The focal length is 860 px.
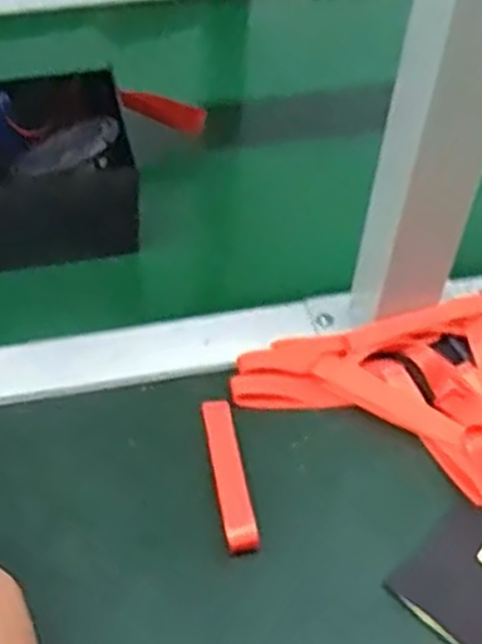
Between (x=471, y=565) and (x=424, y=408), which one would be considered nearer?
(x=471, y=565)

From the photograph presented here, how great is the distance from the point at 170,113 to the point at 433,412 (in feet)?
0.976

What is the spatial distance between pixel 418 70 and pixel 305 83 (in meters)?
0.530

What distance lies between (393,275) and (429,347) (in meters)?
0.046

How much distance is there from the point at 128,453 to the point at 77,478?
0.031m

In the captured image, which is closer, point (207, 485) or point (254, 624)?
point (254, 624)

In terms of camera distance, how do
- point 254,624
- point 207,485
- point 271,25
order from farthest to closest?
1. point 271,25
2. point 207,485
3. point 254,624

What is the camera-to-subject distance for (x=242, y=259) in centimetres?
99.0

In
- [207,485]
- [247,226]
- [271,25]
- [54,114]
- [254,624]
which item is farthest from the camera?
[247,226]

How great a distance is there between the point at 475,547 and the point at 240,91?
578 mm

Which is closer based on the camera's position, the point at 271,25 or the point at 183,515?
the point at 183,515

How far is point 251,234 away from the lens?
97.5cm

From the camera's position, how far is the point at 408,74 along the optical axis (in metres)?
0.425

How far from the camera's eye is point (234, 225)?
0.966 m

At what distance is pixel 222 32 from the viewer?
0.837m

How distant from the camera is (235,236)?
973mm

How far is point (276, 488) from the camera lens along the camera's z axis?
0.457 m

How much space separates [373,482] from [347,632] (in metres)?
0.085

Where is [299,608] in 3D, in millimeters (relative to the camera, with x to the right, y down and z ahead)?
(28, 138, 414)

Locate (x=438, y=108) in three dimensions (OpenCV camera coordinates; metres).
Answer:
(0.092, -0.099, 0.413)

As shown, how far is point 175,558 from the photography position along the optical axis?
42.6cm

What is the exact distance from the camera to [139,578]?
1.379 feet

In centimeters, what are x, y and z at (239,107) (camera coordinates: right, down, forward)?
(-0.3, -21.9, 88.7)
